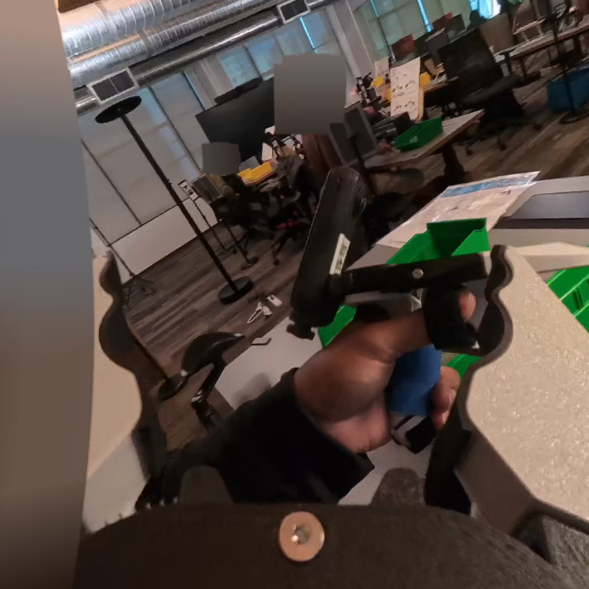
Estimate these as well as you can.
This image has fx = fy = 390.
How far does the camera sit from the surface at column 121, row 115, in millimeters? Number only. 3151
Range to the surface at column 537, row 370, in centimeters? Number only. 8.0
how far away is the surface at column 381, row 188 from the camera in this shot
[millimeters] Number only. 2738
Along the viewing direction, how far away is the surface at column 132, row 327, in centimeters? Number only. 470.6
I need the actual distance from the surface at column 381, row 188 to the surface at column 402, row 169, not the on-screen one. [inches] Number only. 7.7
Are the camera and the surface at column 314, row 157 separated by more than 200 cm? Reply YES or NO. YES
